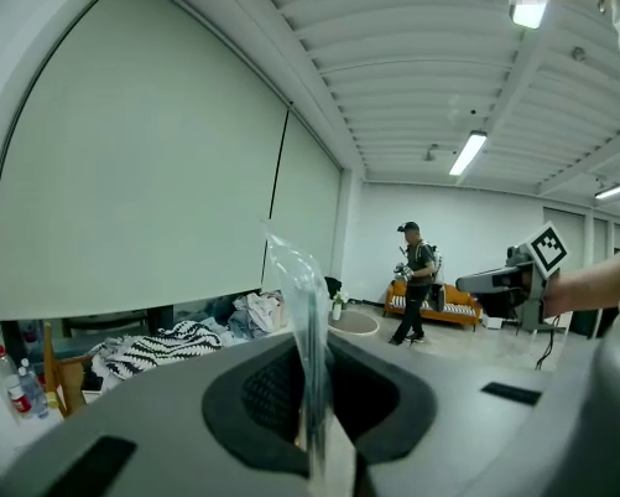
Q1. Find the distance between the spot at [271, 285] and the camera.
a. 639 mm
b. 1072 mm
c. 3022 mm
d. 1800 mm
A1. d.

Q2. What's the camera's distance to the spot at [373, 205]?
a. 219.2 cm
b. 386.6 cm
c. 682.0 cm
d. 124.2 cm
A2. b.

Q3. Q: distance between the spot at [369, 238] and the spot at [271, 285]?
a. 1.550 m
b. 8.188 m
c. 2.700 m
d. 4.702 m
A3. c.

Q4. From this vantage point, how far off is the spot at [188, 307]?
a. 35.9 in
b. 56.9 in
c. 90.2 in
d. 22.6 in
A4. b.

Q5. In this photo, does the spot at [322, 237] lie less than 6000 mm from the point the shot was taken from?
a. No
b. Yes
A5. b.

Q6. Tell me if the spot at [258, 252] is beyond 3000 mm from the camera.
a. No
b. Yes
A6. a.

